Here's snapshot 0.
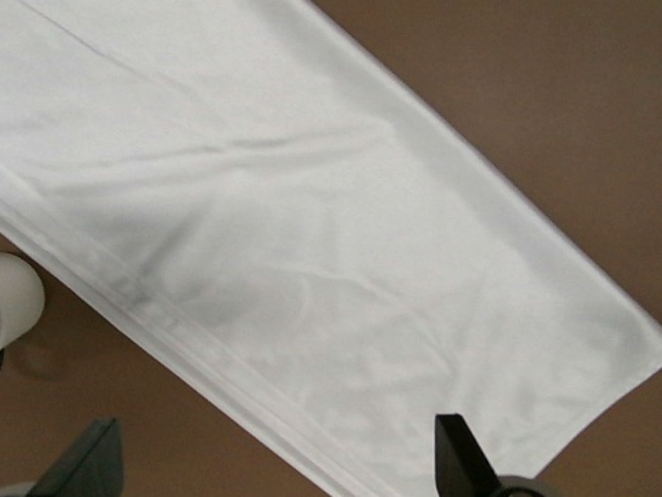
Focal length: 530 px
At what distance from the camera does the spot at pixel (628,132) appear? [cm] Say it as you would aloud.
forty-six centimetres
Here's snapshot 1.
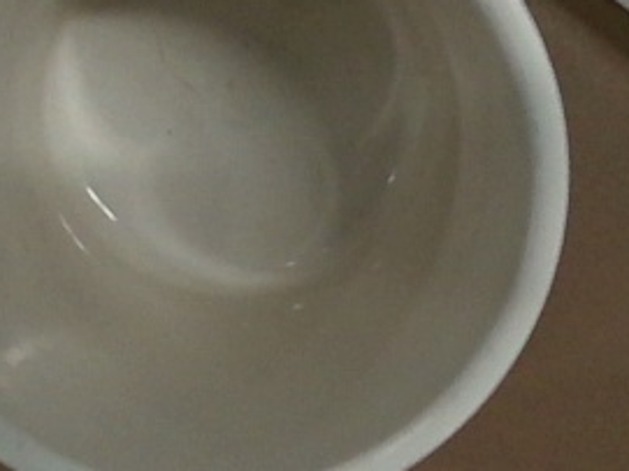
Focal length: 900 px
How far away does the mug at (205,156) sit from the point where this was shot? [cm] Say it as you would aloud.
eighteen centimetres
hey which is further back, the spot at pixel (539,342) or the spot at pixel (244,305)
the spot at pixel (539,342)
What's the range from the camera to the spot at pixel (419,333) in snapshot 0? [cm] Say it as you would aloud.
forty-nine centimetres
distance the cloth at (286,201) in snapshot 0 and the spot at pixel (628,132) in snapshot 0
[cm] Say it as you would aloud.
thirty centimetres
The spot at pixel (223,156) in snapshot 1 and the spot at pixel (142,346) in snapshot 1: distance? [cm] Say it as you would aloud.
four centimetres
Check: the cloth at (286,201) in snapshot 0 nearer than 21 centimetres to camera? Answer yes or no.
no
